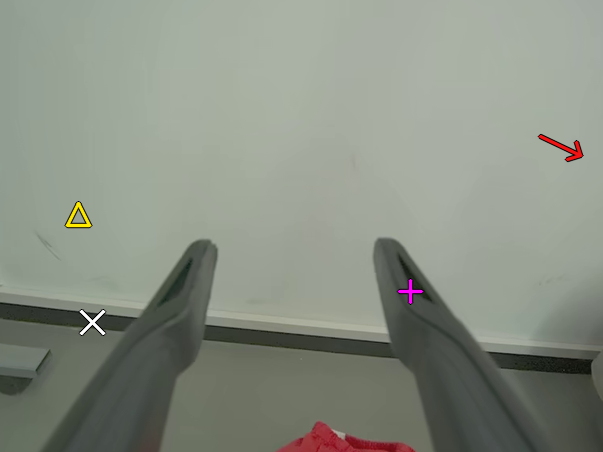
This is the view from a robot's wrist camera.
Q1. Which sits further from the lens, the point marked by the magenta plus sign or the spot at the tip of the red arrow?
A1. spot at the tip of the red arrow

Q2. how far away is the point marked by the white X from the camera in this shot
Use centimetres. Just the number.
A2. 68.1

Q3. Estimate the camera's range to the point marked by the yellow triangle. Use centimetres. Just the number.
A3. 58.0

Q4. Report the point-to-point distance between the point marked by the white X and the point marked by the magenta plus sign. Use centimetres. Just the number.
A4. 73.5

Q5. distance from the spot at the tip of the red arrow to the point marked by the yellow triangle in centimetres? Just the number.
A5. 73.8

